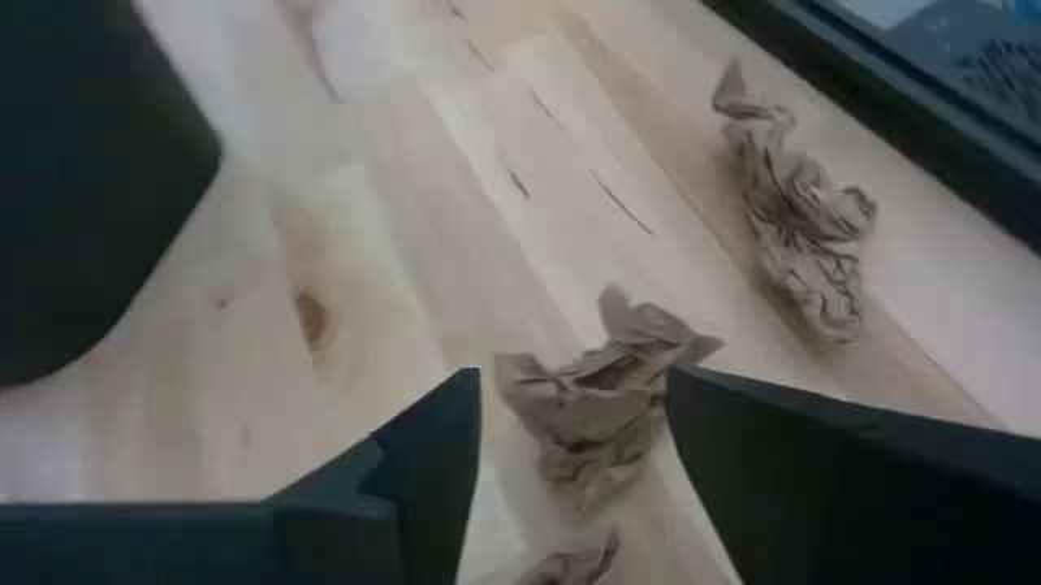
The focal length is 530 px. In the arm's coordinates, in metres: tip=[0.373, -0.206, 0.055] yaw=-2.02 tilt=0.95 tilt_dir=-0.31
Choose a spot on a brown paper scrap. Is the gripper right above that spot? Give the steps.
Brown paper scrap: at (601, 398)
Spot straight below the gripper: (591, 457)
Gap right in the picture ≈ 0.004 m
Gap up in the picture ≈ 0.010 m
Picture right, in the arm's axes = (cos(yaw), sin(yaw)) = (cos(-2.02), sin(-2.02)) = (-0.434, -0.901)
Picture up, in the arm's axes = (-sin(yaw), cos(yaw)) = (0.901, -0.434)
Move = gap right · picture right + gap up · picture up = 0.004 · (-0.434, -0.901) + 0.010 · (0.901, -0.434) = (0.007, -0.008) m
Target = tip + move = (0.373, -0.206) + (0.007, -0.008) = (0.380, -0.214) m
Distance to move = √(0.007² + (-0.008)²) = 0.011 m
Lined up (within 0.02 m)? 0.011 < 0.02, so yes
